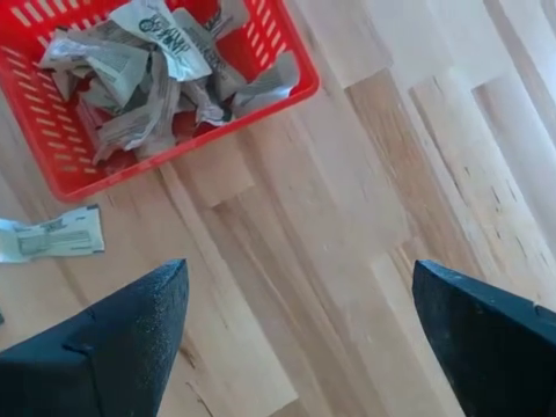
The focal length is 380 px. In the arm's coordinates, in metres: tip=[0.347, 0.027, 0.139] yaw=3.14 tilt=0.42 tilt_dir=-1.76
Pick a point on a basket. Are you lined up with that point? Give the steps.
Basket: at (79, 162)
Going straight down, the gripper lands at: (267, 247)
Error right in the image ≈ -0.113 m
Error up in the image ≈ 0.052 m
Image right, in the arm's axes = (cos(yaw), sin(yaw)) = (cos(3.14), sin(3.14)) = (-1.000, 0.002)
Image up, in the arm's axes = (-sin(yaw), cos(yaw)) = (-0.002, -1.000)
Move = error right · image right + error up · image up = -0.113 · (-1.000, 0.002) + 0.052 · (-0.002, -1.000) = (0.113, -0.052) m
New position = tip + move = (0.347, 0.027) + (0.113, -0.052) = (0.460, -0.025) m
Length of the move = √(0.113² + (-0.052)²) = 0.124 m
Lined up (within 0.02 m)? 0.124 ≥ 0.02, so no
